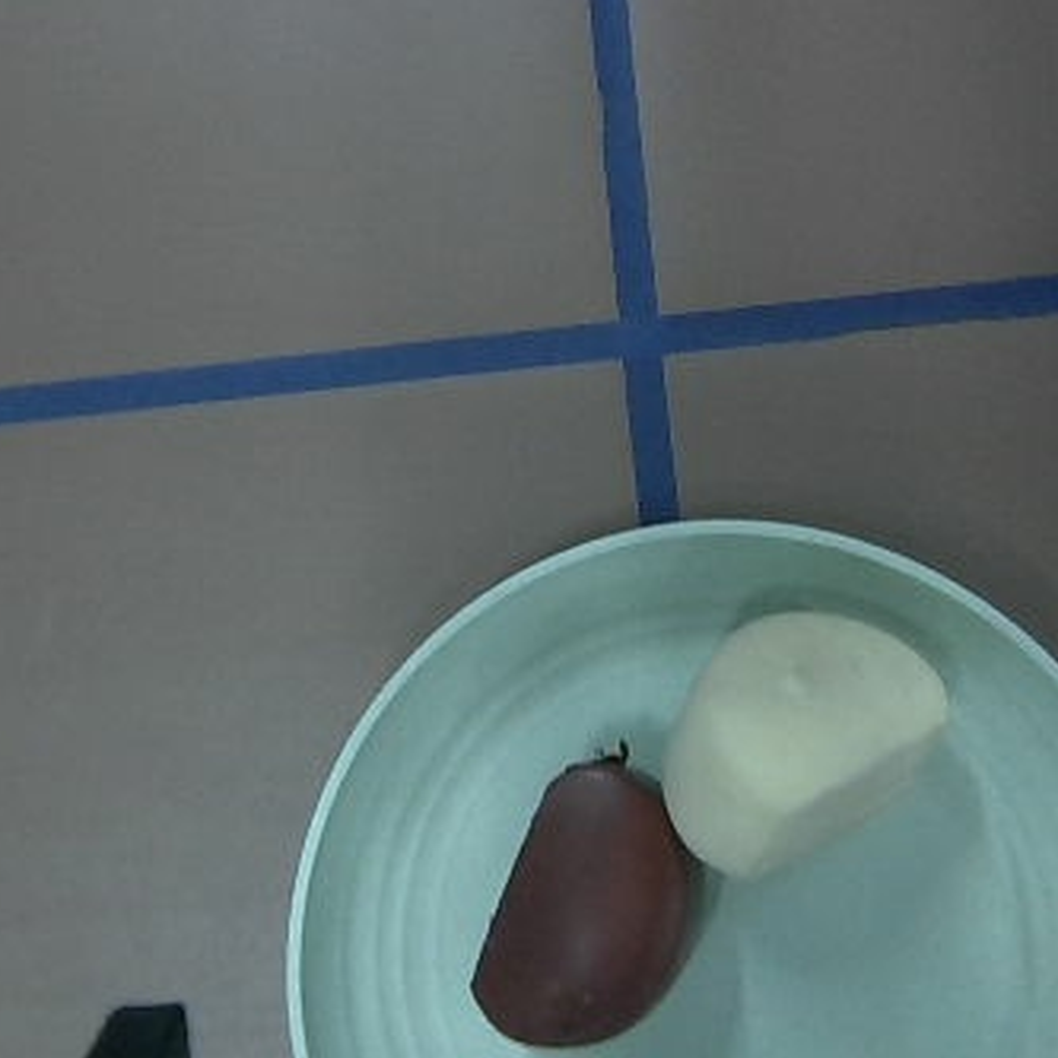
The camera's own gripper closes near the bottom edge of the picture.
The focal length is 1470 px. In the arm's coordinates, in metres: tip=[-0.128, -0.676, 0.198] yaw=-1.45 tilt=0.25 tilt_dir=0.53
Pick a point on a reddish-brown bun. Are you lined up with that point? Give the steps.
Reddish-brown bun: at (583, 900)
Going straight down, the gripper lands at: (651, 863)
Error right in the image ≈ -0.015 m
Error up in the image ≈ -0.007 m
Image right, in the arm's axes = (cos(yaw), sin(yaw)) = (cos(-1.45), sin(-1.45)) = (0.121, -0.993)
Image up, in the arm's axes = (-sin(yaw), cos(yaw)) = (0.993, 0.121)
Move = error right · image right + error up · image up = -0.015 · (0.121, -0.993) + (-0.007) · (0.993, 0.121) = (-0.009, 0.014) m
Target = tip + move = (-0.128, -0.676) + (-0.009, 0.014) = (-0.137, -0.662) m
Distance to move = √((-0.009)² + 0.014²) = 0.017 m
Lined up (within 0.02 m)? 0.017 < 0.02, so yes
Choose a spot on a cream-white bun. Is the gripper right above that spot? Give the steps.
Cream-white bun: at (808, 745)
Going straight down, the gripper lands at: (651, 863)
Error right in the image ≈ 0.032 m
Error up in the image ≈ 0.025 m
Image right, in the arm's axes = (cos(yaw), sin(yaw)) = (cos(-1.45), sin(-1.45)) = (0.121, -0.993)
Image up, in the arm's axes = (-sin(yaw), cos(yaw)) = (0.993, 0.121)
Move = error right · image right + error up · image up = 0.032 · (0.121, -0.993) + 0.025 · (0.993, 0.121) = (0.029, -0.029) m
Target = tip + move = (-0.128, -0.676) + (0.029, -0.029) = (-0.099, -0.705) m
Distance to move = √(0.029² + (-0.029)²) = 0.041 m
Lined up (within 0.02 m)? 0.041 ≥ 0.02, so no
